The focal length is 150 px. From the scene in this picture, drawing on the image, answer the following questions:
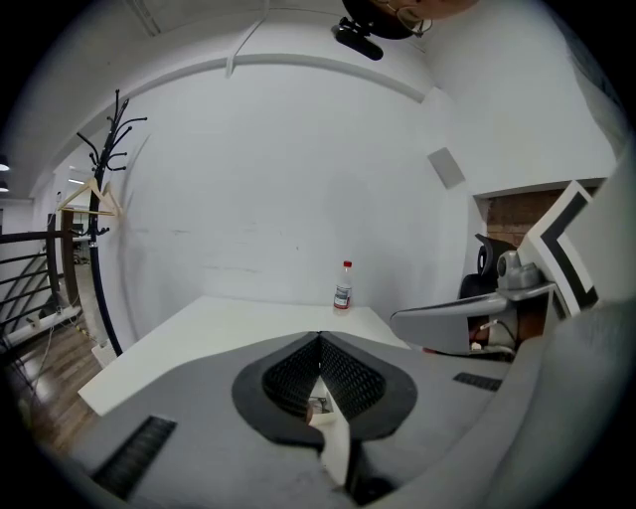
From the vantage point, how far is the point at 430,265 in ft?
2.508

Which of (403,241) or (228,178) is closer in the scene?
(228,178)

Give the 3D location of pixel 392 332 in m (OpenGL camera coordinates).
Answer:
(0.279, -0.303, -0.499)

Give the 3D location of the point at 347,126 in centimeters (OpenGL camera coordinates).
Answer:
(14.9, 66.0, -63.7)

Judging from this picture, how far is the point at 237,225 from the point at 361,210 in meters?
0.578

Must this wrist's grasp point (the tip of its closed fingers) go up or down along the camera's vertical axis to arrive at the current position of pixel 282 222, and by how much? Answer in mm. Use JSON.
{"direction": "up", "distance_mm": 191}

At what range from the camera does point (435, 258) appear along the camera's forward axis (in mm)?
766

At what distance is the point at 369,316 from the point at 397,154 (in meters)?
0.858

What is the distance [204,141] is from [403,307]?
141.1 centimetres

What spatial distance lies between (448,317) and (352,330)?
1.645 feet

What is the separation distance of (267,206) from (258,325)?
48.9 cm

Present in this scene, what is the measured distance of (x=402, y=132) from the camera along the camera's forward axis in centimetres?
67.8

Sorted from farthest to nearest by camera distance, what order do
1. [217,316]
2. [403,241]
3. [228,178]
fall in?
[403,241], [228,178], [217,316]

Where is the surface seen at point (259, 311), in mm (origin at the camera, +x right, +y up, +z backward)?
(-243, -242, -575)

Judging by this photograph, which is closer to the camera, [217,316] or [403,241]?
[217,316]

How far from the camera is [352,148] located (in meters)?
0.652

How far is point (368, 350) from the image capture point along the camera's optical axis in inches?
3.00

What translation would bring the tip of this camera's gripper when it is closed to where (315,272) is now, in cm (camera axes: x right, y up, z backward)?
(-2.3, -3.7, -57.1)

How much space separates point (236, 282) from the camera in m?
0.640

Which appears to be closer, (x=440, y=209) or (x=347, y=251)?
(x=347, y=251)

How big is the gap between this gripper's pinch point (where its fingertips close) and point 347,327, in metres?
0.488

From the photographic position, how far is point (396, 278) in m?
0.738

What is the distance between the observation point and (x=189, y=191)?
1.872 ft

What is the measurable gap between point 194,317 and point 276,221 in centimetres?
51.0

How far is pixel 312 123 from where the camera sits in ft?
2.020

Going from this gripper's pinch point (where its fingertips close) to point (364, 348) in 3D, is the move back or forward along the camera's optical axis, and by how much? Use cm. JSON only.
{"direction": "back", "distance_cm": 3.0}

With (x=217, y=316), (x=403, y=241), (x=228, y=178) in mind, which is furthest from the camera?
(x=403, y=241)
